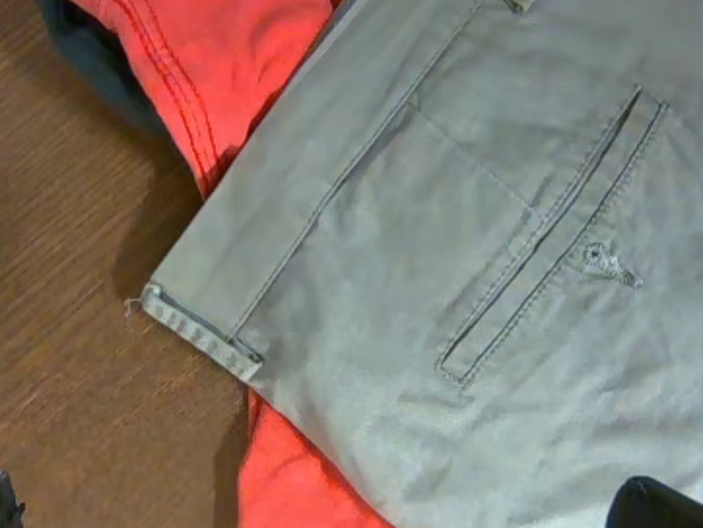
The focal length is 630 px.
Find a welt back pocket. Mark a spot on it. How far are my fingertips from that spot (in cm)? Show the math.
Where the fingertips would meet: at (311, 506), depth: about 9.5 cm
Welt back pocket: at (540, 247), depth: about 23.7 cm
Ahead = object depth - fingertip depth = 23.7 - 9.5 = 14.2 cm
Right of the fingertips: about 8.6 cm
Down from the fingertips: about -4.5 cm
Straight-line distance = sqrt(ahead^2 + right^2 + down^2) = sqrt(14.2^2 + 8.6^2 + (-4.5)^2) = 17.2 cm
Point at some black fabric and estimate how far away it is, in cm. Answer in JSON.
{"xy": [88, 45], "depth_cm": 21.3}
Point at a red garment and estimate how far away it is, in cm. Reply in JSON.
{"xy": [212, 6], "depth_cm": 21.3}
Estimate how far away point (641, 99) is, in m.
0.244
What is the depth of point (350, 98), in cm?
22.8
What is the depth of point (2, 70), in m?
0.256
